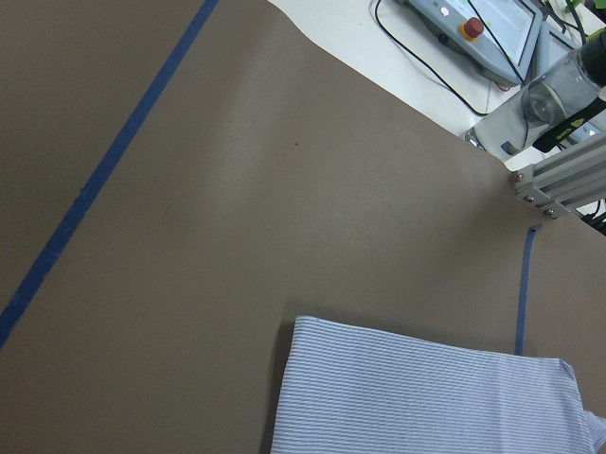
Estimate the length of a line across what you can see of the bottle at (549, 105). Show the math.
Real size ≈ 6.3 cm
Edge pixels: (532, 81), (562, 122)
Apparent size = √((562 − 532)² + (122 − 81)²) = 51 px
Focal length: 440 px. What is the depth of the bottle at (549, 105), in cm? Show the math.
Depth = focal length × real size ÷ apparent size = 440 × 6.3 ÷ 51 = 54.4 cm
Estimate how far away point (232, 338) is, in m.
0.31
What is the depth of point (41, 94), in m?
0.30
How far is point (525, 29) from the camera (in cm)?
75.8
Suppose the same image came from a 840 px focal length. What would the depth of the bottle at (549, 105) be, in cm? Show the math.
Depth = focal length × real size ÷ apparent size = 840 × 6.3 ÷ 51 = 103.8 cm
